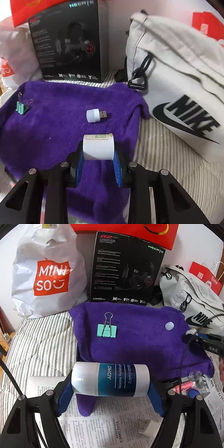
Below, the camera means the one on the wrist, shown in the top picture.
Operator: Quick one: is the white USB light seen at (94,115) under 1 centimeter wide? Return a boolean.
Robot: false
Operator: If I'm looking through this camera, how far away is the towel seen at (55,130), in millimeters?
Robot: ~186 millimeters
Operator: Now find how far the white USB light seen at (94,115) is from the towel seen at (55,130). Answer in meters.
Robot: ~0.079 meters
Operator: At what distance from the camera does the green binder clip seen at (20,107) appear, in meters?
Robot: ~0.217 meters
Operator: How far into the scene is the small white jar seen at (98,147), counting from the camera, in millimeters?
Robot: ~103 millimeters
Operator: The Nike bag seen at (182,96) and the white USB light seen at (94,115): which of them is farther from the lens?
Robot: the white USB light
